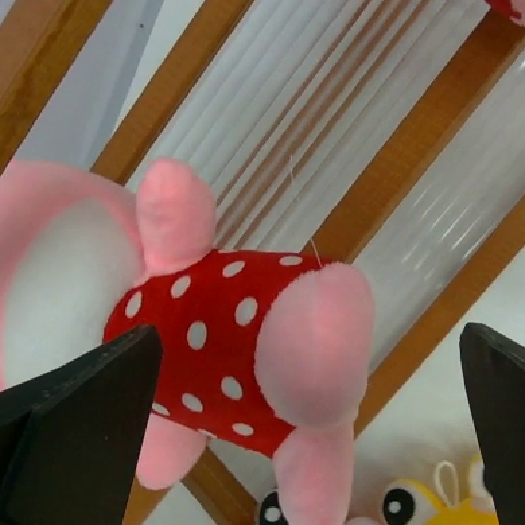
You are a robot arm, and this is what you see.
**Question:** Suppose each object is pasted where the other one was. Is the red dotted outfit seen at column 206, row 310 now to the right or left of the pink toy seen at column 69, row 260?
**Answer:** left

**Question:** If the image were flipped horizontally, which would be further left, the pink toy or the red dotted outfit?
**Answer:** the red dotted outfit

